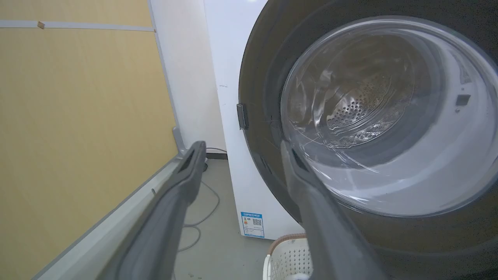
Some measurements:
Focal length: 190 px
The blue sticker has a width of 2.8 inches.
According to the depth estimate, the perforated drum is 16.6 inches from the camera.
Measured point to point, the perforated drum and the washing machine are 11.9 inches apart.
